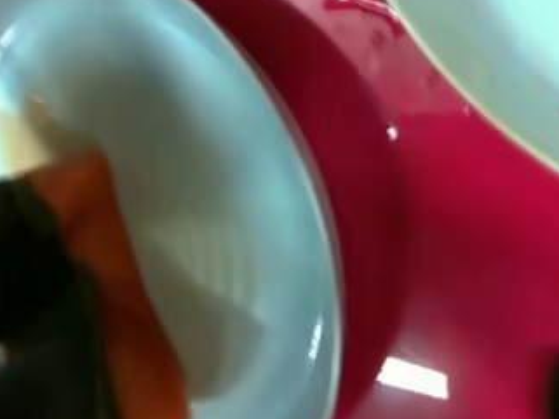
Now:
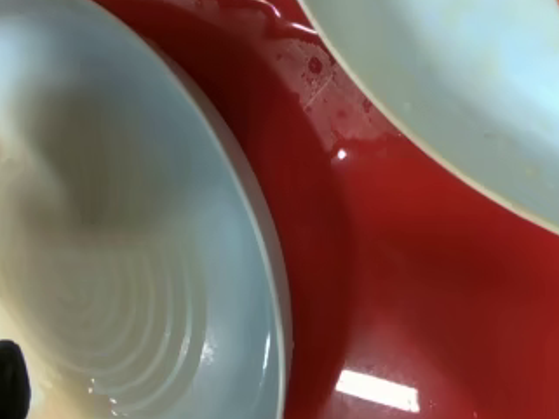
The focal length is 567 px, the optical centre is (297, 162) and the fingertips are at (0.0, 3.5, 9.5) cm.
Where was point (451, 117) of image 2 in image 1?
[525, 91]
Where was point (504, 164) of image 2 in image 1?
out of view
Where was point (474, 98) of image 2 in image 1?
[550, 71]
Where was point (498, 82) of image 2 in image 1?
out of view
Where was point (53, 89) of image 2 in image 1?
[102, 58]
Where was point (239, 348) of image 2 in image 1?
[286, 332]
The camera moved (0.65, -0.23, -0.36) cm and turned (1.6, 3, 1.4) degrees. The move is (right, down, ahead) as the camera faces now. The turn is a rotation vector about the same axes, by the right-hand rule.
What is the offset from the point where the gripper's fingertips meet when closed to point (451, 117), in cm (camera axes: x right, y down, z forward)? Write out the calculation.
In image 1: (525, 91)
Lens distortion: small
With the camera's turn undone = (525, 91) rotated by (-1.6, -3, -1.4) degrees = (489, 103)
Disparity in x = 489 - 451 = 38 px
Pixels from centre = 489 - 297 = 192 px
Depth = (focal length * move right - pixels from centre * move ahead) / disparity = (567 * 0.65 - 192 * (-0.36)) / 38 = (368.55 - (-69.12)) / 38 = 437.67 / 38 = 11.5 cm
Right of the camera = (x - centre x) * depth / focal length = (451 - 297) * 11.5 / 567 = 3.1 cm
Down from the camera = (y - centre y) * depth / focal length = (117 - 162) * 11.5 / 567 = -0.9 cm
From the fingertips = (right, down, depth) - fingertips = (3.1, -0.9, 11.5) - (0.0, 3.5, 9.5) = (3.1, -4.4, 2.0) cm
Would closing now pinch that exact spot? no
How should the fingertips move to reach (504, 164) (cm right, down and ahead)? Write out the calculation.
In image 1: out of view, so can't triangulate
Depth: about 10.7 cm
Right of the camera = (x - centre x) * depth / focal length = (504 - 297) * 10.7 / 567 = 3.9 cm
Down from the camera = (y - centre y) * depth / focal length = (164 - 162) * 10.7 / 567 = 0.0 cm
From the fingertips = (right, down, depth) - fingertips = (3.9, 0.0, 10.7) - (0.0, 3.5, 9.5) = (3.9, -3.5, 1.2) cm
Would closing now pinch that exact spot? no
